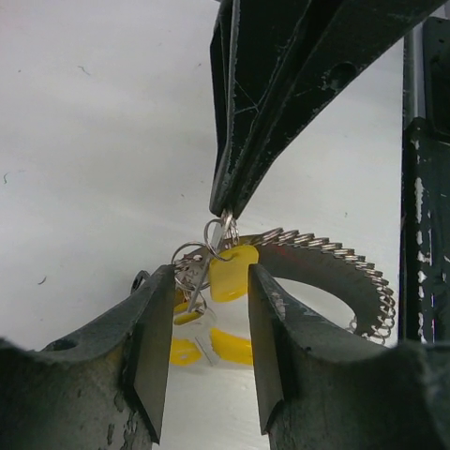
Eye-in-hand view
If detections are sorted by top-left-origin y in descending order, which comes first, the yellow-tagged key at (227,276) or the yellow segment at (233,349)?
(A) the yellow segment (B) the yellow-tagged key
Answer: (A) the yellow segment
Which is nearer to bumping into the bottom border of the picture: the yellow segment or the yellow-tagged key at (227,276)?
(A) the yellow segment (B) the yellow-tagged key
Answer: (A) the yellow segment
